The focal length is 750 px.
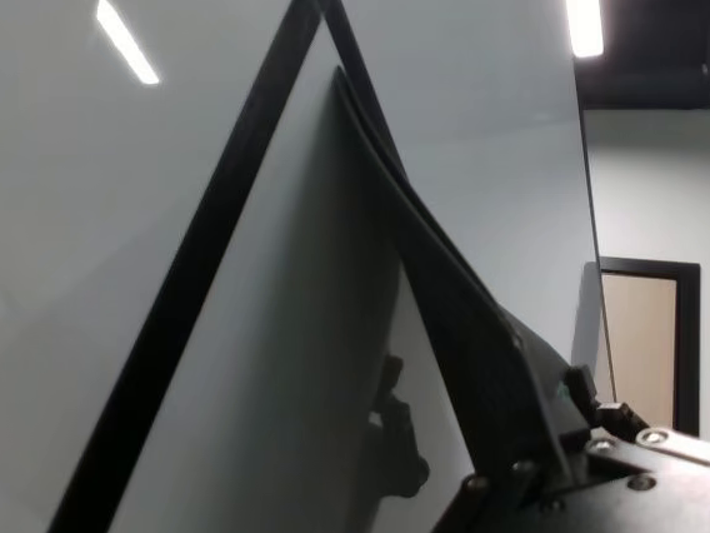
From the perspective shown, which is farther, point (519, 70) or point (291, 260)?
point (519, 70)

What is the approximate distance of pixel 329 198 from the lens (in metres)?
0.26

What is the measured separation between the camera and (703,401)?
6.009 ft

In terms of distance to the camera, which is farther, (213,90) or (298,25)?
(298,25)

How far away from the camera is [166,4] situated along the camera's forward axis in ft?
0.58

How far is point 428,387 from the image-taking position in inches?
13.64

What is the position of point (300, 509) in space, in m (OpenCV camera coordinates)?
(-0.017, 0.077, 0.238)

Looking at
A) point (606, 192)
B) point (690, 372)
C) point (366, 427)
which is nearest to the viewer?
point (366, 427)

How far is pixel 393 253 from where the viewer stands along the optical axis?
309mm

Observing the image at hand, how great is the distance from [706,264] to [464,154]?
73.93 inches

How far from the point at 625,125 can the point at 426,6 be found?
7.446ft

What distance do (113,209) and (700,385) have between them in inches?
76.58

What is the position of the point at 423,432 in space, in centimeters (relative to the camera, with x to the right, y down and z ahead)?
(3.1, 7.6, 34.0)

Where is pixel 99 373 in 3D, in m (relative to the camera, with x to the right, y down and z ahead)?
(-0.053, 0.022, 0.158)

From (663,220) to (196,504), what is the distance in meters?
2.19

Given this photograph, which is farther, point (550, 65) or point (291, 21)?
point (550, 65)

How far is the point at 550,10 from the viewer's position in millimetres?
646

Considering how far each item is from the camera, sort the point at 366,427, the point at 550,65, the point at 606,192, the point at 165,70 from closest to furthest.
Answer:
1. the point at 165,70
2. the point at 366,427
3. the point at 550,65
4. the point at 606,192

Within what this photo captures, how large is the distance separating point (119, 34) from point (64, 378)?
2.88 inches

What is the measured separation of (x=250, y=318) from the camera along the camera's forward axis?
8.28 inches

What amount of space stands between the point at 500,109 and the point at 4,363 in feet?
1.28

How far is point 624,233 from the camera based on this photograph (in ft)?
7.11

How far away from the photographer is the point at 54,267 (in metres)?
0.15
